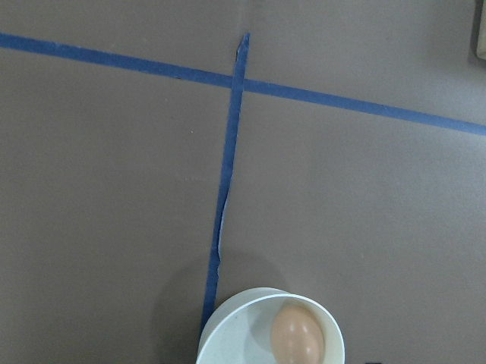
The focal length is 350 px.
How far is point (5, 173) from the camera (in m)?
0.237
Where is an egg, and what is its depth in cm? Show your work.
Position in the image: (298, 337)
Opposite edges: (271, 334), (322, 334)
Apparent span = 322 - 271 = 51 px
Physical span ≈ 4.2 cm
Distance from the camera = focal length · physical span / apparent span = 350 · 4.2 / 51 = 28.8 cm
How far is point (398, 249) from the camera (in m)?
0.340
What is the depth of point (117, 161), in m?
0.257
